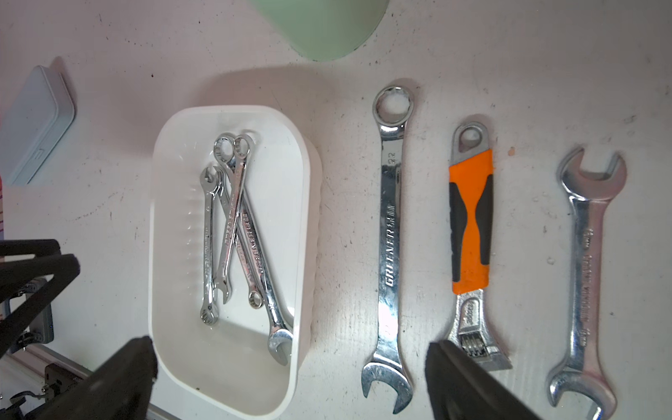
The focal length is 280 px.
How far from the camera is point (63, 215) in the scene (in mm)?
397

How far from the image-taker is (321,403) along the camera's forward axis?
292 mm

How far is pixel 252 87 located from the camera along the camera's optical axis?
0.286 metres

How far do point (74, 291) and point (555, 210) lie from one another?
605 millimetres

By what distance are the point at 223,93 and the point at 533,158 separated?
28.9 cm

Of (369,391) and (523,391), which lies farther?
(369,391)

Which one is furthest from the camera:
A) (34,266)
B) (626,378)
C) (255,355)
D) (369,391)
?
(255,355)

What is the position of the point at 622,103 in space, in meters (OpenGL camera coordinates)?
(0.187, 0.067, -0.211)

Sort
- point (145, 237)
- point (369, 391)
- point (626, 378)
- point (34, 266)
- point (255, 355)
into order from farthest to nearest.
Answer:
point (145, 237) > point (255, 355) > point (369, 391) > point (626, 378) > point (34, 266)

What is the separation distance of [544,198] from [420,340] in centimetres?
14.2

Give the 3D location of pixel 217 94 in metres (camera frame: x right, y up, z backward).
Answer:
(-0.135, 0.122, -0.299)

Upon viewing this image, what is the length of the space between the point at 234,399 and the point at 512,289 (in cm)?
24.9

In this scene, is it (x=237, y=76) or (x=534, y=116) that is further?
(x=237, y=76)

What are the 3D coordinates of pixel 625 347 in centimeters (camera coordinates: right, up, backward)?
(19.1, -8.5, -22.3)

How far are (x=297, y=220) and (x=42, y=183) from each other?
472mm

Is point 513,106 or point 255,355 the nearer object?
point 513,106

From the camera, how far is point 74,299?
0.402 metres

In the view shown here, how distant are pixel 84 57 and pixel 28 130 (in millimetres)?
141

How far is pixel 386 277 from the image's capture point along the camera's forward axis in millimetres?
256

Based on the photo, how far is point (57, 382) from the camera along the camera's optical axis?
1.338 feet

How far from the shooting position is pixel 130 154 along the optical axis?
34.5 centimetres

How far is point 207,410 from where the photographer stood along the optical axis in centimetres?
33.7

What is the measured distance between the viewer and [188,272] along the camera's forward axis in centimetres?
30.8
